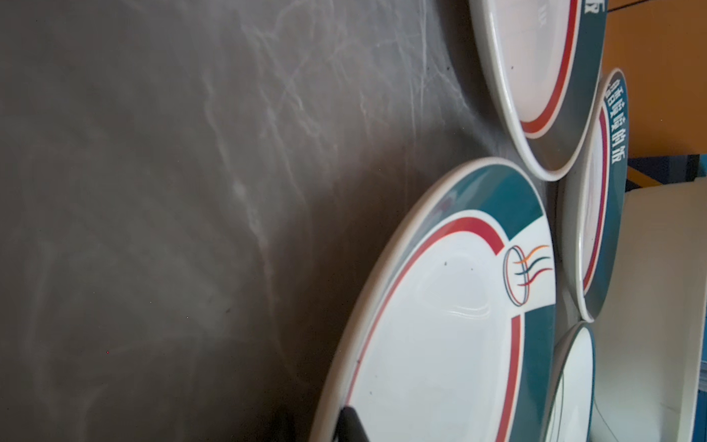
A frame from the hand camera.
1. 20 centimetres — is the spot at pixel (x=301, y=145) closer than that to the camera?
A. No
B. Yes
B.
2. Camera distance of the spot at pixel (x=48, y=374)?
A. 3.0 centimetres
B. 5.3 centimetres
B.
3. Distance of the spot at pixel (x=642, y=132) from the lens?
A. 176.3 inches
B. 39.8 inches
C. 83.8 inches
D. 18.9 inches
D.
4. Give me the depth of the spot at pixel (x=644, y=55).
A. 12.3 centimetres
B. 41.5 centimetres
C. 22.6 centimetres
B.
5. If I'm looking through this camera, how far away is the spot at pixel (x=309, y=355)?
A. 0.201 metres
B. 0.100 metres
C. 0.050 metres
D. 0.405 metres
B.
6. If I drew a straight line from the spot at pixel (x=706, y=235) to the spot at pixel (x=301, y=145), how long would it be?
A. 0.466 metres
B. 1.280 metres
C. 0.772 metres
A.
